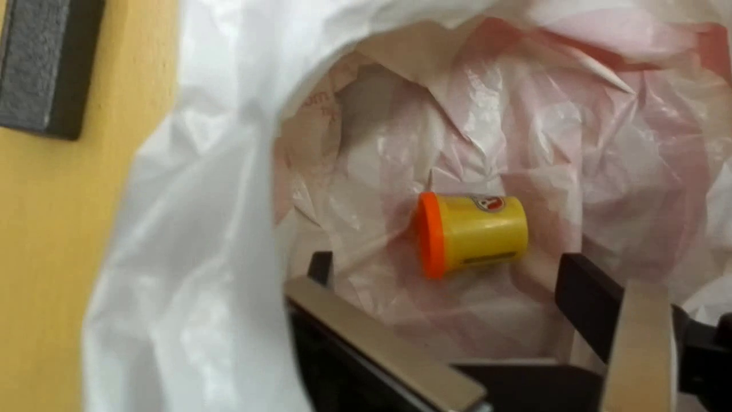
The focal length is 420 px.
- viewer distance to the point at (x=99, y=188): 12.4 inches
- the point at (x=118, y=96) camera distance: 12.4 inches
- the point at (x=126, y=105) depth estimate: 12.3 inches
- range the point at (x=99, y=188) to the point at (x=118, y=96): 2.8 inches
